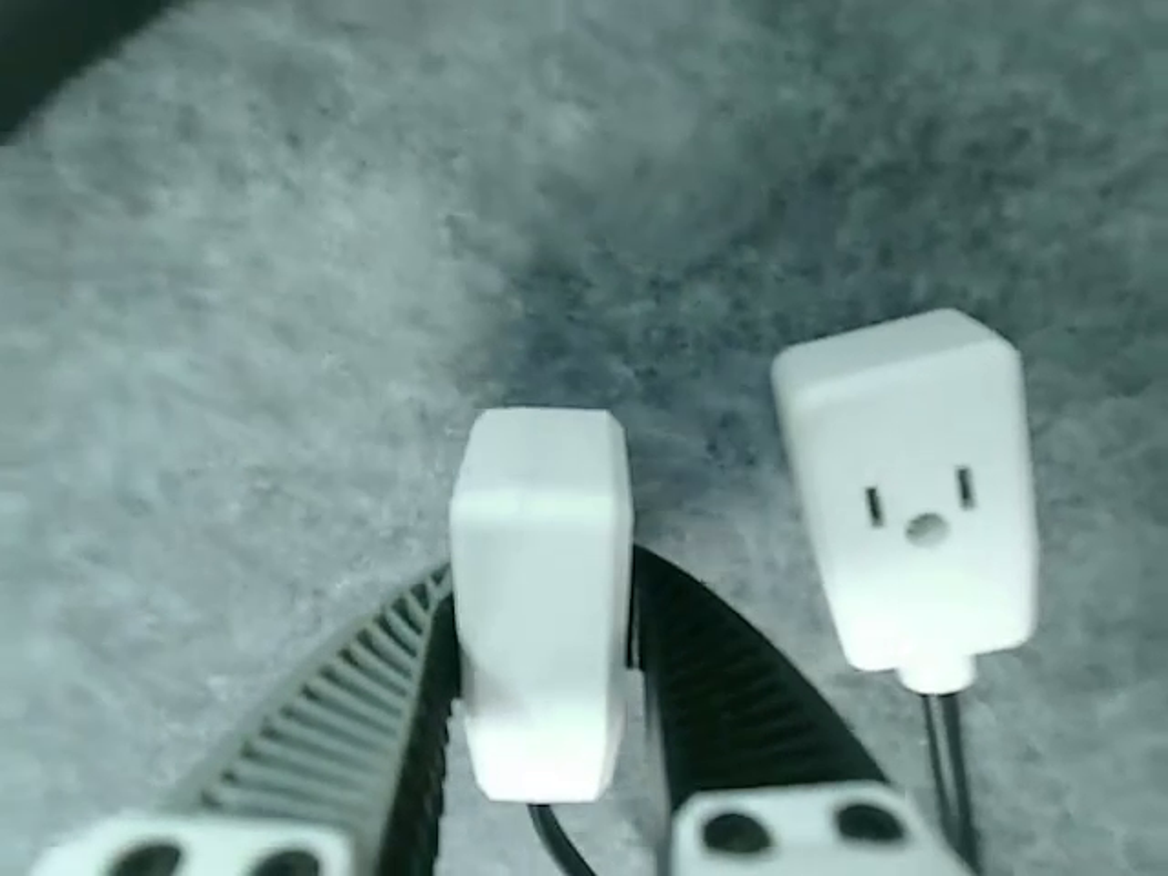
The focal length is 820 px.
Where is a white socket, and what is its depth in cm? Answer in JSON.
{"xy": [539, 493], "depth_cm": 10.2}
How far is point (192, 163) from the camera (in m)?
0.133
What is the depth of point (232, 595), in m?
0.160
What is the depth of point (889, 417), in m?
0.111
